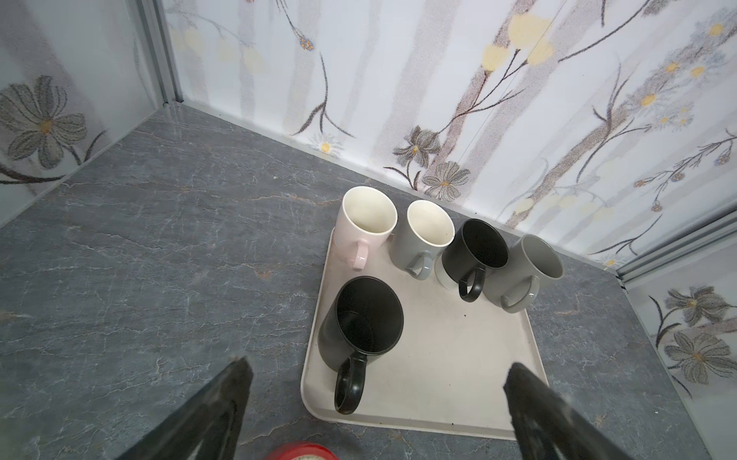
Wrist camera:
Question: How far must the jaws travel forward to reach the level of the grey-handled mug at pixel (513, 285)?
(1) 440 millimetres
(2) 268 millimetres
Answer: (2)

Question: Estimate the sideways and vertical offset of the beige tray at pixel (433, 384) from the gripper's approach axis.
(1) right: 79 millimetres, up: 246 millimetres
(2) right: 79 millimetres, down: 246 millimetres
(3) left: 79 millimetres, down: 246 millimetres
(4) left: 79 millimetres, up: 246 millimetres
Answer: (2)

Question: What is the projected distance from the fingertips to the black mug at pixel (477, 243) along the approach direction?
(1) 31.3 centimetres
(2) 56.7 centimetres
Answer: (1)

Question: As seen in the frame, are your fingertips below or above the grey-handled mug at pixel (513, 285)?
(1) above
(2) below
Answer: (2)

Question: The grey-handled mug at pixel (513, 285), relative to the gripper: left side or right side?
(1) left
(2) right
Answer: (2)

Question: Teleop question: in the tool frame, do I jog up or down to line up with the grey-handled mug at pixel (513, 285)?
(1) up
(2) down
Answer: (2)

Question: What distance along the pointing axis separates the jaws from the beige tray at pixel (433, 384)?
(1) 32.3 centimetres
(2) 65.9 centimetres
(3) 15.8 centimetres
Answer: (3)

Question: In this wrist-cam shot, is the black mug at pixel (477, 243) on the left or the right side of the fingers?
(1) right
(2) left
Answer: (1)

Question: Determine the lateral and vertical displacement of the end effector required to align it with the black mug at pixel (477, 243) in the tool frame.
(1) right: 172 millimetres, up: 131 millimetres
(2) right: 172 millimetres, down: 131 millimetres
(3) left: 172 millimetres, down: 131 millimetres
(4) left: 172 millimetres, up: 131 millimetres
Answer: (2)

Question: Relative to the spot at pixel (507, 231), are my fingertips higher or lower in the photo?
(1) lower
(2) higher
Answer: (1)

